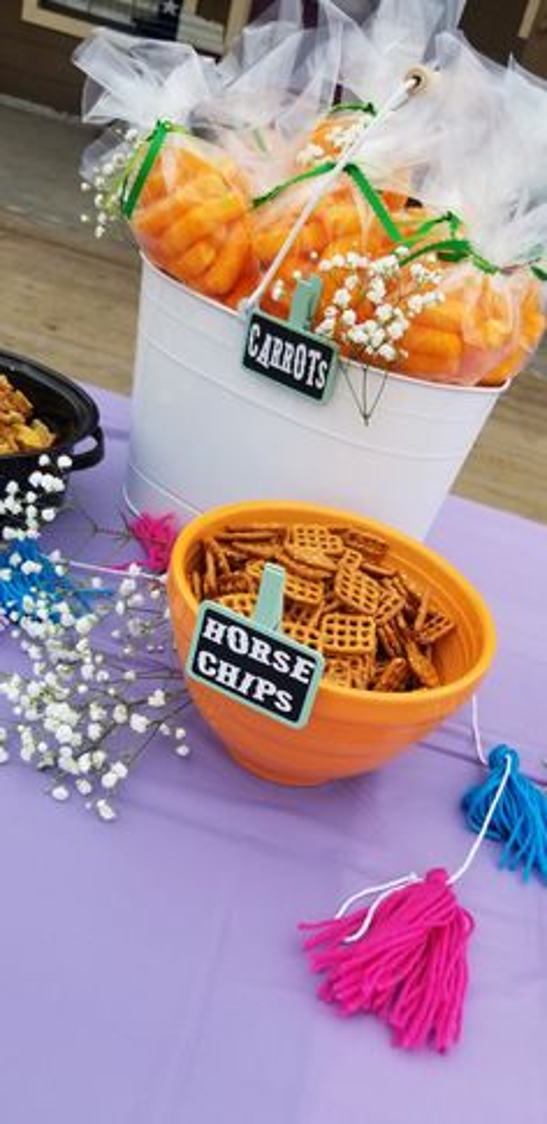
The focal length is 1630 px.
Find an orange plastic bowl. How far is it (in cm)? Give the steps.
Pixel: (339, 708)
Endpoints: (177, 643), (478, 682)
Apparent span = √((478 - 177)² + (682 - 643)²) = 304 px
Physical span ≈ 19.6 cm
Depth = focal length · physical span / apparent span = 1630 · 19.6 / 304 = 105.1 cm
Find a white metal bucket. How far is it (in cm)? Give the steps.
Pixel: (283, 427)
Endpoints: (135, 390), (460, 464)
Apparent span = √((460 - 135)² + (464 - 390)²) = 333 px
Physical span ≈ 25.5 cm
Depth = focal length · physical span / apparent span = 1630 · 25.5 / 333 = 124.8 cm
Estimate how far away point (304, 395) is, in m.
1.208
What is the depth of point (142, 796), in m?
1.086
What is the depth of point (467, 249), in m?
1.177
